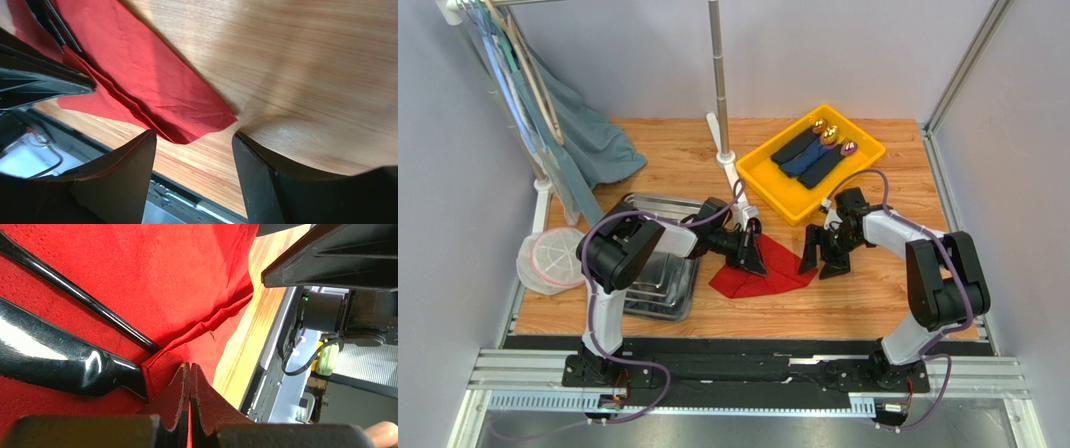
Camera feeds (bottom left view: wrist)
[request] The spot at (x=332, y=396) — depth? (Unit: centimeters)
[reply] 416.3
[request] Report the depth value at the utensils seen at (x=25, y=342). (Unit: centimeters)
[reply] 7.4
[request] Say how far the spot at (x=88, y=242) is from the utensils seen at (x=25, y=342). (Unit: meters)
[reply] 0.040
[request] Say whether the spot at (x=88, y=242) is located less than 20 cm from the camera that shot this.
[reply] yep
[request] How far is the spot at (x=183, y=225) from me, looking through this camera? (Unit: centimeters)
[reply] 13.0
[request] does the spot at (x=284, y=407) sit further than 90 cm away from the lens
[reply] nope
